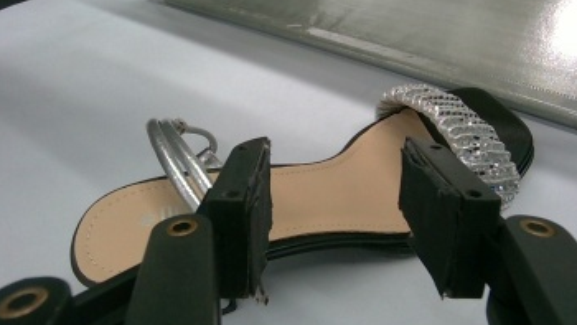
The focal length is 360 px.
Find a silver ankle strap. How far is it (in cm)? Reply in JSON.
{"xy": [477, 147], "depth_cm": 16.3}
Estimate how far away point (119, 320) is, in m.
0.061
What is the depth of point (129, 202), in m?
0.157
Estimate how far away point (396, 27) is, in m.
0.332
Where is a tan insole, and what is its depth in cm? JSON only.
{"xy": [337, 193], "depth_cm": 17.6}
